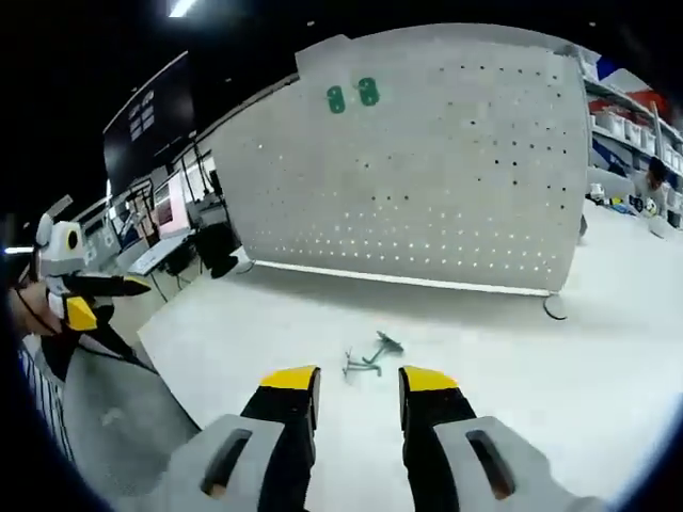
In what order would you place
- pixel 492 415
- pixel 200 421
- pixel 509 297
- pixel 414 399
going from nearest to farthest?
pixel 414 399 < pixel 492 415 < pixel 200 421 < pixel 509 297

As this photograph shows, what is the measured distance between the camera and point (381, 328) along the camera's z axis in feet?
1.014

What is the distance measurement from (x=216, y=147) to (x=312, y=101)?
30.1 cm

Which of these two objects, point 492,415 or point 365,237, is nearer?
point 492,415

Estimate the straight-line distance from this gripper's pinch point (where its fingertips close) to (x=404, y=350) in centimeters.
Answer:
15.8

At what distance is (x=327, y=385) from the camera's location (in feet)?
0.783

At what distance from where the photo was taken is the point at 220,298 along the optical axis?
45.4cm

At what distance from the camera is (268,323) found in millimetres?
355

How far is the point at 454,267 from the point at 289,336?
0.906 ft

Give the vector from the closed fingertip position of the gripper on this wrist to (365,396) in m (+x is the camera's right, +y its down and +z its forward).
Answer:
(0.000, 0.093, 0.092)

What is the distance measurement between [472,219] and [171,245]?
34.32 inches

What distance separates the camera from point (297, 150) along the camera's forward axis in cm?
33.8

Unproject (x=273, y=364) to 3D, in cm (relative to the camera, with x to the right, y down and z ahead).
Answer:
(-11.3, 14.2, 27.7)

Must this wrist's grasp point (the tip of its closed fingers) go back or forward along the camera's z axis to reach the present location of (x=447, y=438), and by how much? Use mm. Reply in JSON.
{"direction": "back", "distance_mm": 81}

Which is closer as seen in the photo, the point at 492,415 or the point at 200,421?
the point at 492,415

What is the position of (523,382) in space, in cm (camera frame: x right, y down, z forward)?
(19.1, 13.7, 17.6)

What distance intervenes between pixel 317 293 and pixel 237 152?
1.138ft

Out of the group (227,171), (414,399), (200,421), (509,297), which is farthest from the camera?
(227,171)

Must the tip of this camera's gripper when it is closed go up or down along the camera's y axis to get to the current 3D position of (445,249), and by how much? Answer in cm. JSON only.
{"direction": "up", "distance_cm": 7.5}

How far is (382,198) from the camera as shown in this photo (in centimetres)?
32.5

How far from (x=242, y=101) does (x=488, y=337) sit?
16.592ft

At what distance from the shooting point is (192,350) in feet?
1.023

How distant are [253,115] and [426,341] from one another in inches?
18.87

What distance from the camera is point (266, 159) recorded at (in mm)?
375

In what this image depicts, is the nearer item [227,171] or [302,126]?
[302,126]

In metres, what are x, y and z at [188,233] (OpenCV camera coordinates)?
(-0.592, -0.104, 0.638)

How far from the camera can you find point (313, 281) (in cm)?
45.1
